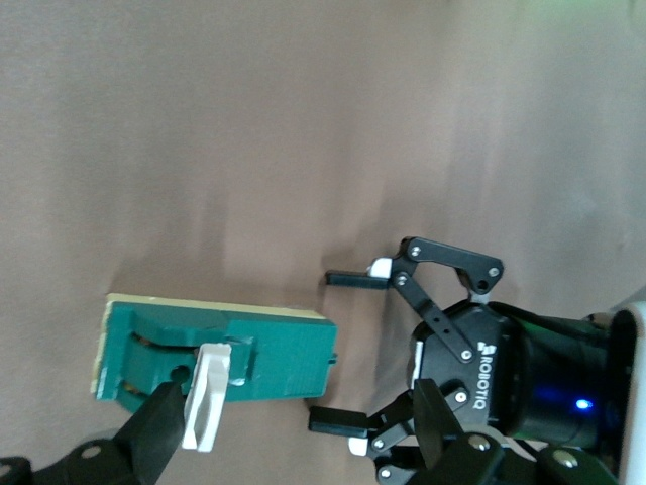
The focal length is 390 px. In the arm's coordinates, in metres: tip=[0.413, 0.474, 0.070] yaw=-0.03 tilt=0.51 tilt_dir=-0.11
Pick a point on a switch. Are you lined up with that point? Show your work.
Switch: at (274, 349)
Going straight down, the gripper lands at: (262, 348)
Offset right in the image ~ 0.006 m
Offset up in the image ~ -0.003 m
Image right, in the arm's axes = (cos(yaw), sin(yaw)) = (cos(-0.03), sin(-0.03)) = (1.000, -0.030)
Image up, in the arm's axes = (-sin(yaw), cos(yaw)) = (0.030, 1.000)
Move = offset right * image right + offset up * image up = 0.006 * (1.000, -0.030) + (-0.003) * (0.030, 1.000) = (0.006, -0.003) m
New position = tip + move = (0.413, 0.474) + (0.006, -0.003) = (0.419, 0.471) m
Distance to move = sqrt(0.006**2 + (-0.003)**2) = 0.007 m
Lined up (within 0.02 m)? 0.007 < 0.02, so yes
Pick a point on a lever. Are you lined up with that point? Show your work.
Lever: at (207, 397)
Going straight down, the gripper lands at: (262, 348)
Offset right in the image ~ -0.038 m
Offset up in the image ~ 0.005 m (measured in the arm's xy plane; from this camera angle, the point appears below the landing spot)
Image right, in the arm's axes = (cos(yaw), sin(yaw)) = (cos(-0.03), sin(-0.03)) = (1.000, -0.030)
Image up, in the arm's axes = (-sin(yaw), cos(yaw)) = (0.030, 1.000)
Move = offset right * image right + offset up * image up = -0.038 * (1.000, -0.030) + 0.005 * (0.030, 1.000) = (-0.038, 0.006) m
New position = tip + move = (0.413, 0.474) + (-0.038, 0.006) = (0.375, 0.480) m
Distance to move = sqrt((-0.038)**2 + 0.006**2) = 0.038 m
Lined up (within 0.02 m)? 0.038 >= 0.02, so no
